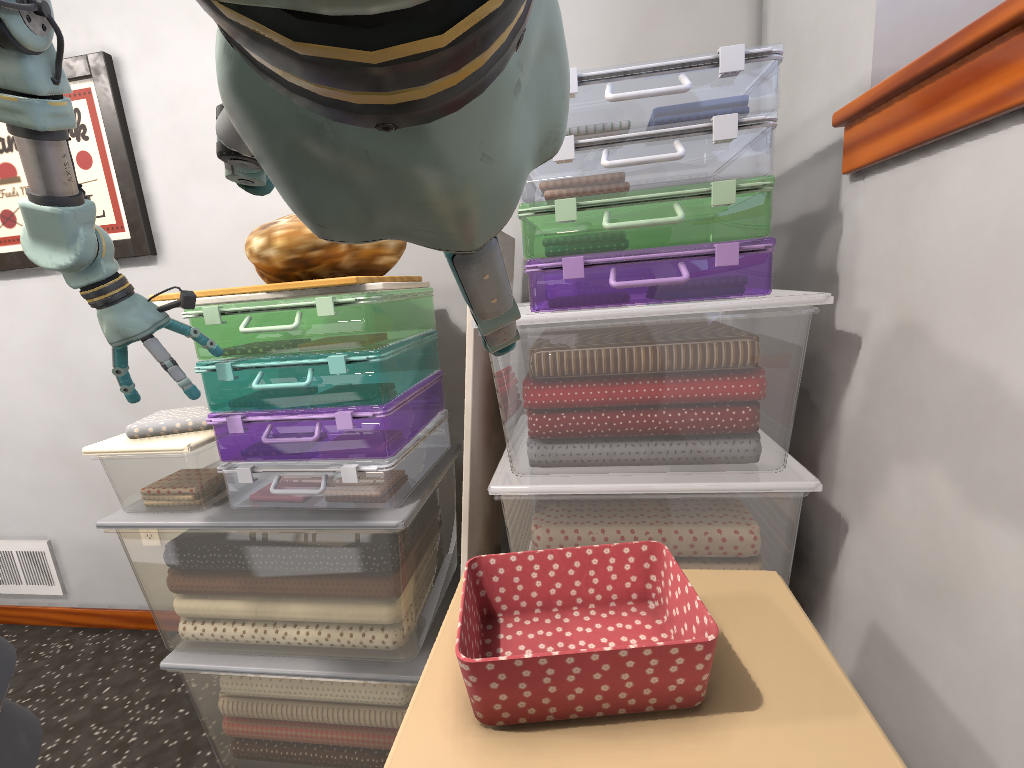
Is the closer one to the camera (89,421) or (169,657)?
(169,657)

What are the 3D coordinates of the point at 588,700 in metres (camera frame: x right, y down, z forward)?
(0.076, 0.313, 0.468)

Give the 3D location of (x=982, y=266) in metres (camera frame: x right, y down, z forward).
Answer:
(0.478, -0.119, 0.480)

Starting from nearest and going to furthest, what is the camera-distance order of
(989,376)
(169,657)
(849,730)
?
(849,730), (989,376), (169,657)

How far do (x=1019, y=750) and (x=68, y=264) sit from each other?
122.4 centimetres

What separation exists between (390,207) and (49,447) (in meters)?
2.057

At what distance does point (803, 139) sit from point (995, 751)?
89.4cm

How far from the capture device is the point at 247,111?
0.339 ft

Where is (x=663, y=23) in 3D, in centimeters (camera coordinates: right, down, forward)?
(33.1, -78.7, 103.3)

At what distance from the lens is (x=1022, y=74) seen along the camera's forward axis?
1.350ft

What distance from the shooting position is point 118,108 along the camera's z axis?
1.237 metres

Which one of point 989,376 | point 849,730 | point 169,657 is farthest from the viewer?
point 169,657

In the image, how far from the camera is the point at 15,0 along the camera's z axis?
48.0 centimetres

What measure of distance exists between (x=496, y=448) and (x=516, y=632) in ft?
1.738

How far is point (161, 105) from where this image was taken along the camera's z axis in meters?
1.236

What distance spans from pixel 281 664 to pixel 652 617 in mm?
821

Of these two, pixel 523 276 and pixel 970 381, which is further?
pixel 523 276

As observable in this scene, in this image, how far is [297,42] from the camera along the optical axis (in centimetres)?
6.4

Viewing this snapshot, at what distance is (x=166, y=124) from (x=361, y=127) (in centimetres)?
158.6

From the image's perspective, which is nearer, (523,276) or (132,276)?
(523,276)

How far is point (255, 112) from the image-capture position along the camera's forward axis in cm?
10.2

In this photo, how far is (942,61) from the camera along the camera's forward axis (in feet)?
1.595

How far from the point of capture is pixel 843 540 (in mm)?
777
